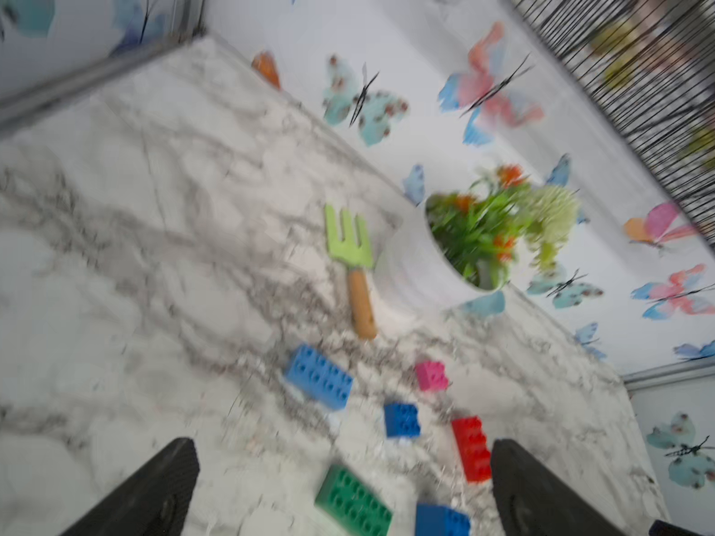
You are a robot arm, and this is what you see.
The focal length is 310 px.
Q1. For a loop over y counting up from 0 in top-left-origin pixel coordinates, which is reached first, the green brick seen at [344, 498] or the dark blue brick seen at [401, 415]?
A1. the dark blue brick

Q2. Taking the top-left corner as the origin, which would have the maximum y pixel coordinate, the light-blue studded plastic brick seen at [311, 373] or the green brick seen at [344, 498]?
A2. the green brick

